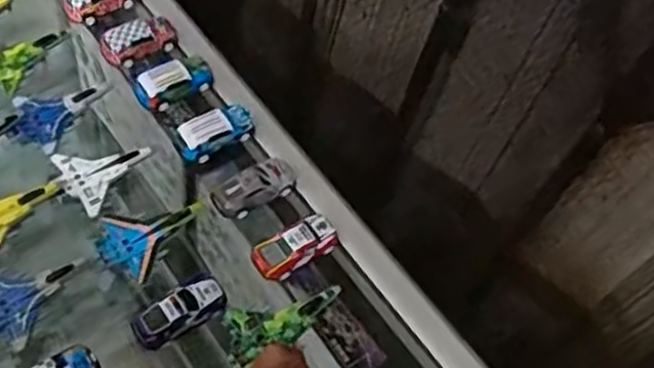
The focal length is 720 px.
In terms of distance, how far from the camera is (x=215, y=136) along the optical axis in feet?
1.79

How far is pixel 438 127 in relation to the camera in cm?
78.7

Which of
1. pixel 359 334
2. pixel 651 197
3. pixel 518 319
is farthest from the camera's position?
pixel 518 319

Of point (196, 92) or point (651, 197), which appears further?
point (651, 197)

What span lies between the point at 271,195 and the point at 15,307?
0.19 meters

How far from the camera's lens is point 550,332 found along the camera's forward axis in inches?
34.16

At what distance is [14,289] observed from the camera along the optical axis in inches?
17.66

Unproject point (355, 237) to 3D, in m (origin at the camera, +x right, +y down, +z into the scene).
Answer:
(0.020, 0.040, 0.547)

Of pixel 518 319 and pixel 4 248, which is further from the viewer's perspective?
pixel 518 319

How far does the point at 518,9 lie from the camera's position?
2.139 ft

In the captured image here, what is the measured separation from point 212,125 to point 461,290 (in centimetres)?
50.6

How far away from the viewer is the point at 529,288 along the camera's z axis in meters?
0.88

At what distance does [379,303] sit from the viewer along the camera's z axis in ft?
1.80

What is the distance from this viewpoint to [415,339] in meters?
0.55

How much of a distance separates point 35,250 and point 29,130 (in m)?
0.10

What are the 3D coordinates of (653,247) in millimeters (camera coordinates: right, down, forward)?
(307, 60, 721)

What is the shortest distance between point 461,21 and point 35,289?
0.42 metres

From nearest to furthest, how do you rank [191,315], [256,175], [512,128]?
[191,315] < [256,175] < [512,128]

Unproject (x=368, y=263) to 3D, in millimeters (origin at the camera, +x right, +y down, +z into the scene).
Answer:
(30, 59, 542)

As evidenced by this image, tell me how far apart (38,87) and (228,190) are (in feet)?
0.62

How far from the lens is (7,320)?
0.44 meters

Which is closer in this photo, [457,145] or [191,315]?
[191,315]

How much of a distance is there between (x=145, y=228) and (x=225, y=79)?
0.21m
